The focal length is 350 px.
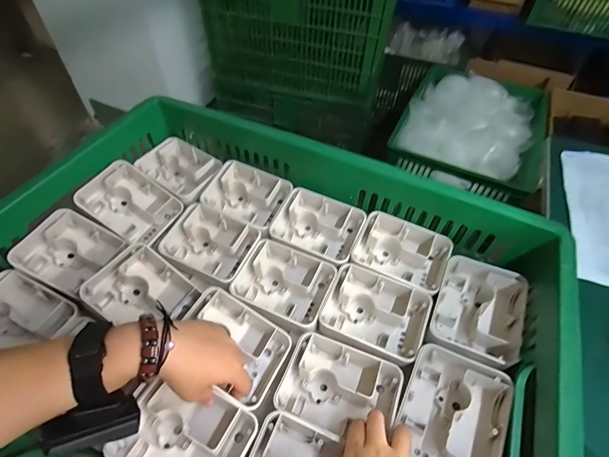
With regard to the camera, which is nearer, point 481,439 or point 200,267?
point 481,439

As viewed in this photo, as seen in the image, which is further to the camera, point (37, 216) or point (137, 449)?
point (37, 216)

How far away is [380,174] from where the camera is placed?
0.503 metres

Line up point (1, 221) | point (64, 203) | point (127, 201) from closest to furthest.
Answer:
point (1, 221) < point (64, 203) < point (127, 201)

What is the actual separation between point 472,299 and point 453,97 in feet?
3.520

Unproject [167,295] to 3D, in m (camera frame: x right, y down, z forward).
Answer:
(-0.190, 0.093, 0.481)

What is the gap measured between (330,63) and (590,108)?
107.7cm

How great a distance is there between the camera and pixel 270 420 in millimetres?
363

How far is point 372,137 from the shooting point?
5.953 ft

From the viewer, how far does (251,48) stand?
1254 mm

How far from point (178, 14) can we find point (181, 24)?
0.149ft

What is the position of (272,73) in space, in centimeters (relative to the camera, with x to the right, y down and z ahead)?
(-12.1, -58.2, 129.4)

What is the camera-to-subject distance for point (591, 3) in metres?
1.287

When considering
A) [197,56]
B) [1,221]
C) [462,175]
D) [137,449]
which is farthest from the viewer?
[197,56]

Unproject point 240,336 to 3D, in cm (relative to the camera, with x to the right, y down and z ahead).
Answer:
(-8.3, 13.9, 45.0)

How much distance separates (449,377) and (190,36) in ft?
5.810

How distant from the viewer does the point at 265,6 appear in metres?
1.121

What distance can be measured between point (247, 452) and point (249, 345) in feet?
0.419

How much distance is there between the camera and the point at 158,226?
54.9 centimetres

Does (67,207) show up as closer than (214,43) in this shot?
Yes

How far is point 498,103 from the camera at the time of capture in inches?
49.45

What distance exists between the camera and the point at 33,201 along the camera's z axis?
17.46 inches

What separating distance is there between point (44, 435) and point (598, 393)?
54.3cm
